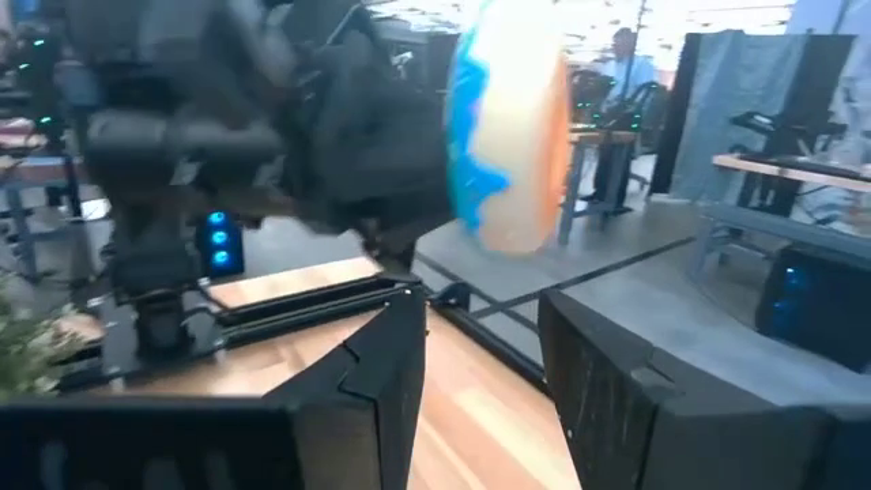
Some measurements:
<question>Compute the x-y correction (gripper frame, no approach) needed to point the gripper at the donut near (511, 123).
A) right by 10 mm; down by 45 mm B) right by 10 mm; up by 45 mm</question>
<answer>B</answer>
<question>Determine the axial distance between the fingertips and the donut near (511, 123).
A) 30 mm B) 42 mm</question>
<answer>A</answer>
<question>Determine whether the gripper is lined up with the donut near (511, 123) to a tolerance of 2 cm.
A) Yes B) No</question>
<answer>B</answer>
